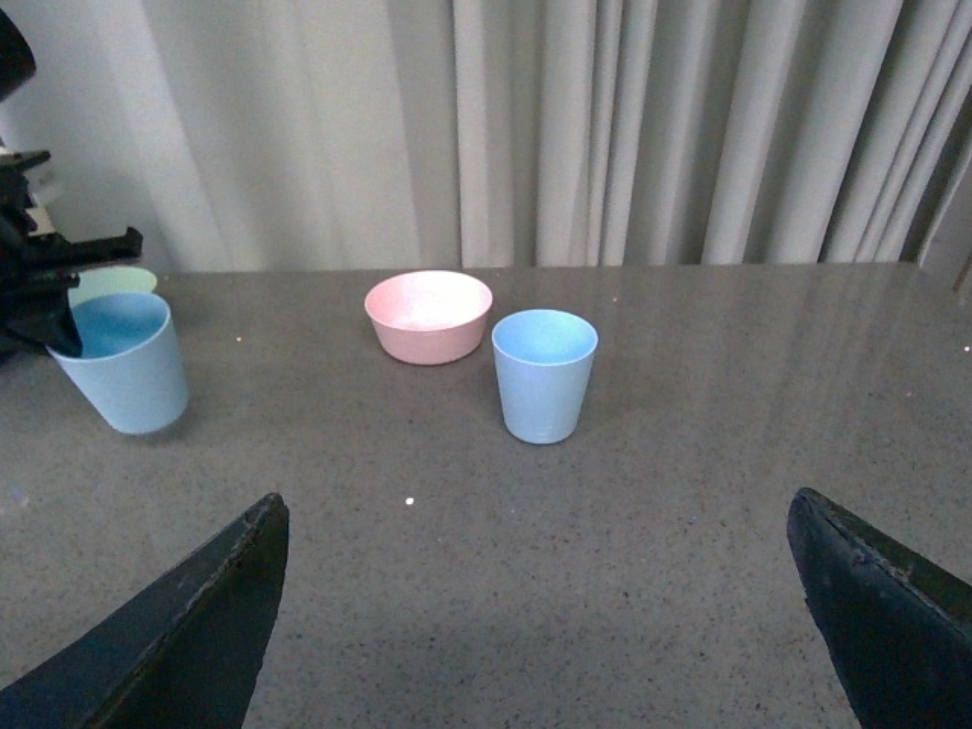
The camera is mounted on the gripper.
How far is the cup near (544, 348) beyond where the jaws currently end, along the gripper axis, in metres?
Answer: Approx. 0.353 metres.
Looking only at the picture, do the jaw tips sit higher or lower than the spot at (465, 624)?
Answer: In the picture, the jaw tips appear higher than the spot at (465, 624).
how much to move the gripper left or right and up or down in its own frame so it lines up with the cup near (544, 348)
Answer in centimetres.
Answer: Go 3.7 centimetres to the right and 15.7 centimetres down.
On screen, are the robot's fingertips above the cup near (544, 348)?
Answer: No.
